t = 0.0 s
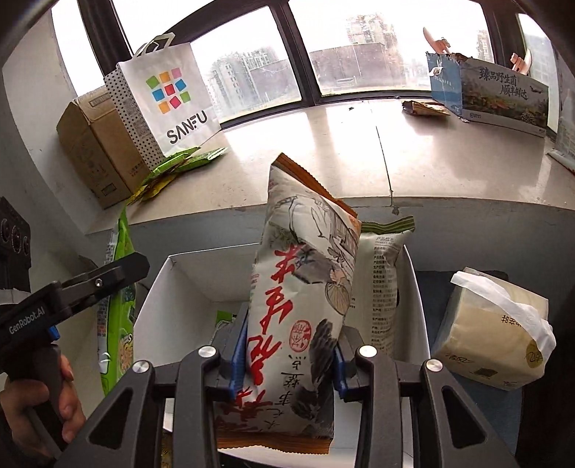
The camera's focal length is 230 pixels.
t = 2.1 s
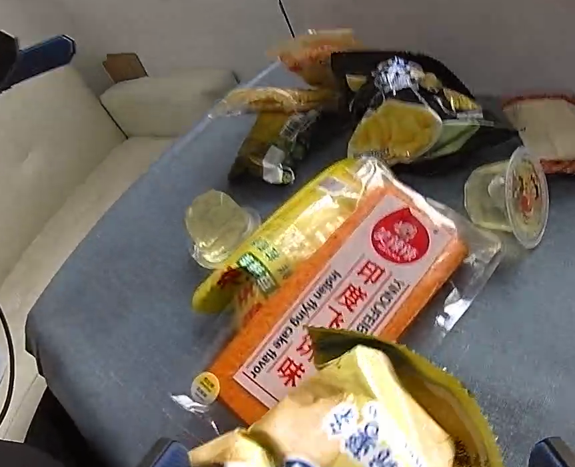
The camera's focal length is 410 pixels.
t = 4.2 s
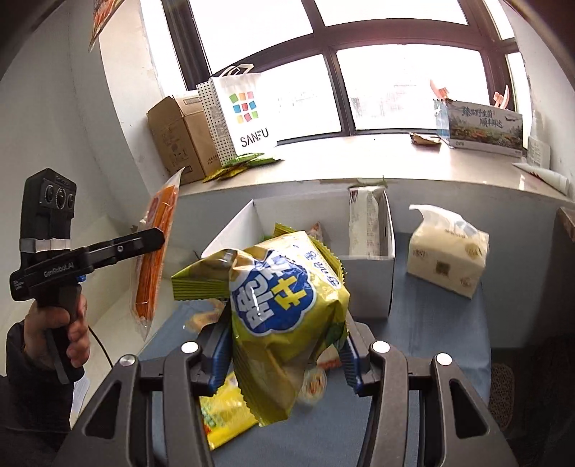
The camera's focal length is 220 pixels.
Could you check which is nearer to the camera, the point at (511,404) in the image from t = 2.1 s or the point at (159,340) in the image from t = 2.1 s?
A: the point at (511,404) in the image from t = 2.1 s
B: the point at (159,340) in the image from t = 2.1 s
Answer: A
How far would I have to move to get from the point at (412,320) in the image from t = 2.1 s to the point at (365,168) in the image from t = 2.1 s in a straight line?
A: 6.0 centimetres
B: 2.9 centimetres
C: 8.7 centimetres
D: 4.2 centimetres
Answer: C
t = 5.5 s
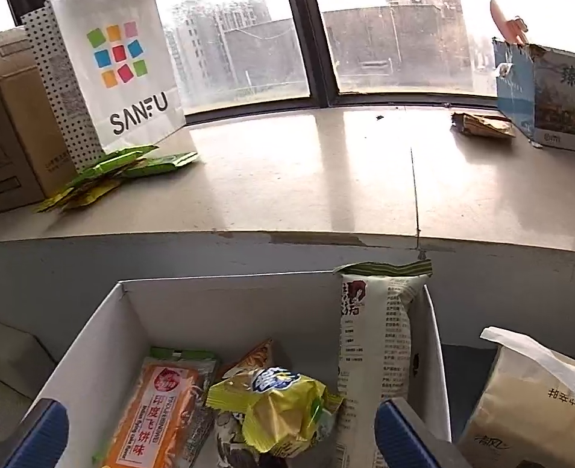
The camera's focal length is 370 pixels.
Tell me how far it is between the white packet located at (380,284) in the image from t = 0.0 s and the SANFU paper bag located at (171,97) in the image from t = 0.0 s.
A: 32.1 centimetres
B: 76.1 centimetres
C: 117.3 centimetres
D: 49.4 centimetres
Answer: B
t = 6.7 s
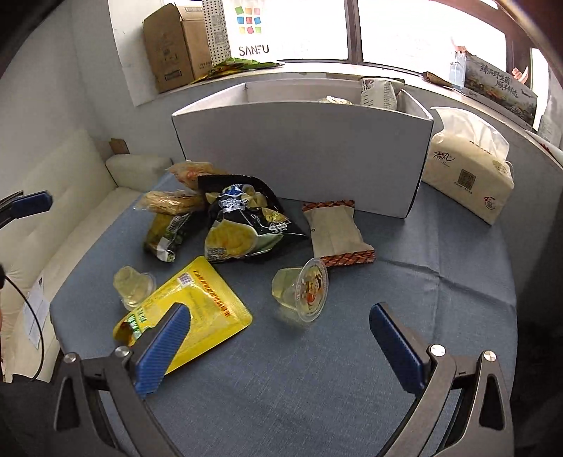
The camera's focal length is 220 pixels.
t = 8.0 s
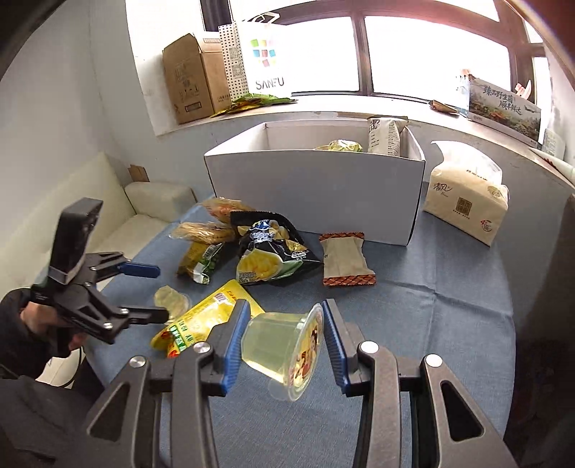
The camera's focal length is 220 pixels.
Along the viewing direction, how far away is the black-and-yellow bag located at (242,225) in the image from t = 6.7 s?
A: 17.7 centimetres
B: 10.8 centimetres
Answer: A
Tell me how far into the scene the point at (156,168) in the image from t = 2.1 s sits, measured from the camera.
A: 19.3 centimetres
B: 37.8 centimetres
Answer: B
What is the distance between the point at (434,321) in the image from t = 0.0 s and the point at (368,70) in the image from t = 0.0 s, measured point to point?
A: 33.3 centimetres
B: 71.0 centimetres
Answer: B
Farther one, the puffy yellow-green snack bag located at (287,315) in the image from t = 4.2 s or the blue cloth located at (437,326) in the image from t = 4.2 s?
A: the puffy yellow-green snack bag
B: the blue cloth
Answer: B
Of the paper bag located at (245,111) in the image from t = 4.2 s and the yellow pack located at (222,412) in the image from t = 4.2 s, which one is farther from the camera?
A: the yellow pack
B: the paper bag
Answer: B
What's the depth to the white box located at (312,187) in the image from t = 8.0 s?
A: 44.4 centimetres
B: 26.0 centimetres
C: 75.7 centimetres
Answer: B
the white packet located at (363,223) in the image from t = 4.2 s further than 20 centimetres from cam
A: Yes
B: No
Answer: A
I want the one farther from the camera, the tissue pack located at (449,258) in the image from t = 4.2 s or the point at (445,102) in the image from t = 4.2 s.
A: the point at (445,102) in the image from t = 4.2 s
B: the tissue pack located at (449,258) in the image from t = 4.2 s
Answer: A
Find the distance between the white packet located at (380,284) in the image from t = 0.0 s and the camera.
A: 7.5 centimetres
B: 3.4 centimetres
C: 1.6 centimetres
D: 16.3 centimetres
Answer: D
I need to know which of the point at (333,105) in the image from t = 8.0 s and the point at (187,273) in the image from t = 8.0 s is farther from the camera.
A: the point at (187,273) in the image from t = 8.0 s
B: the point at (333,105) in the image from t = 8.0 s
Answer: B
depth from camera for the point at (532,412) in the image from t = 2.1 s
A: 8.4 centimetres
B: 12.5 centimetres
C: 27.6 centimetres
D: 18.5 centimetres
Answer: B
